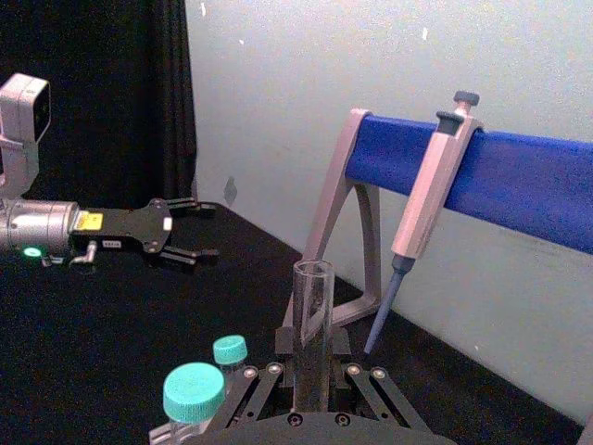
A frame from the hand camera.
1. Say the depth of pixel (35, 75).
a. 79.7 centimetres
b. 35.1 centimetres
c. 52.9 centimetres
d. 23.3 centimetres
a
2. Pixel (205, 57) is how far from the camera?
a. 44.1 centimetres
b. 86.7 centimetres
b
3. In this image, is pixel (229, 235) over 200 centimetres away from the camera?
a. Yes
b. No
b
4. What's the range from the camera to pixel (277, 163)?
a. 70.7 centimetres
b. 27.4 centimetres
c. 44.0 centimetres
a
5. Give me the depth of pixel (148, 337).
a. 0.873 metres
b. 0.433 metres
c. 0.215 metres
b
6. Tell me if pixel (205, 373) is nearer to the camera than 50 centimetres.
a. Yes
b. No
a
